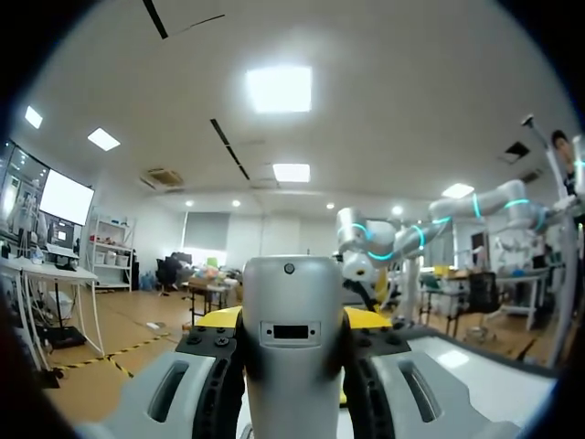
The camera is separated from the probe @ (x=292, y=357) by 7 cm.
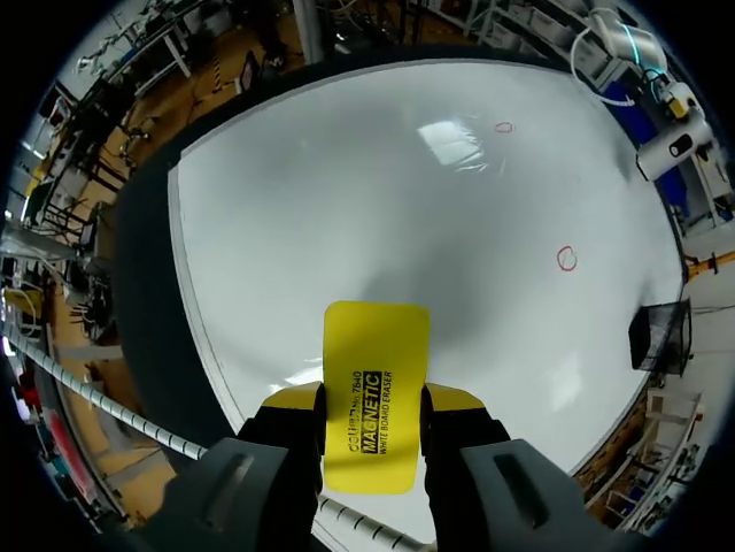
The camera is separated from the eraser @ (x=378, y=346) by 10 cm.
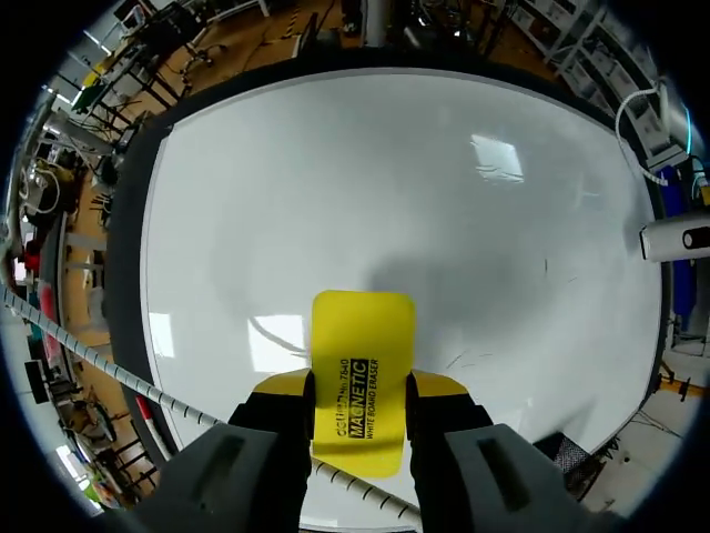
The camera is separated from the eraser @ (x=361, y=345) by 10 cm.
